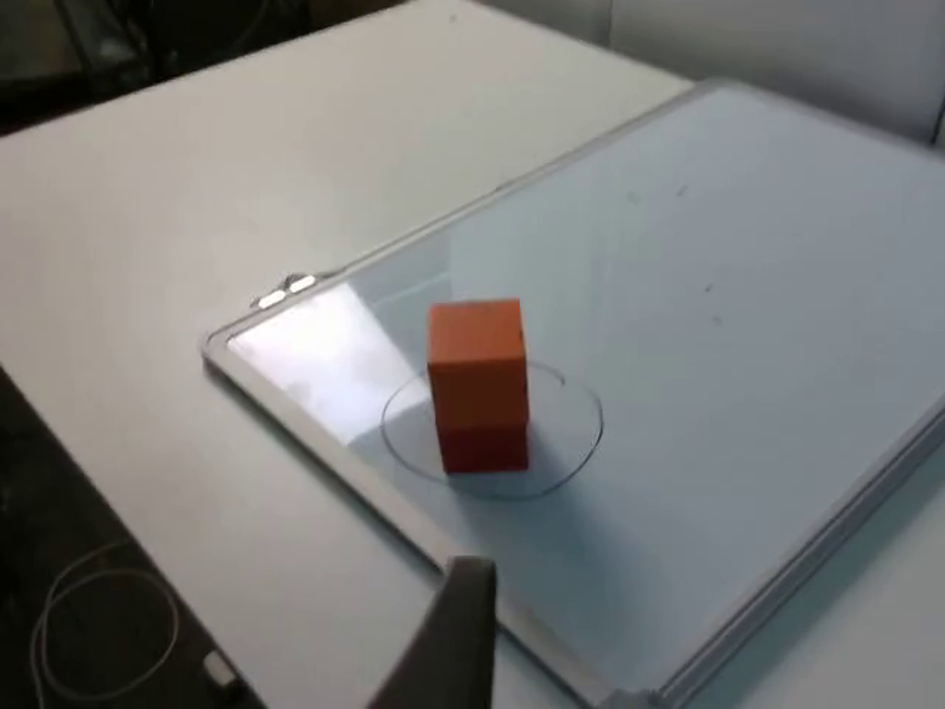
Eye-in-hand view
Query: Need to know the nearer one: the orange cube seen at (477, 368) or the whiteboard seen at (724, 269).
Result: The orange cube
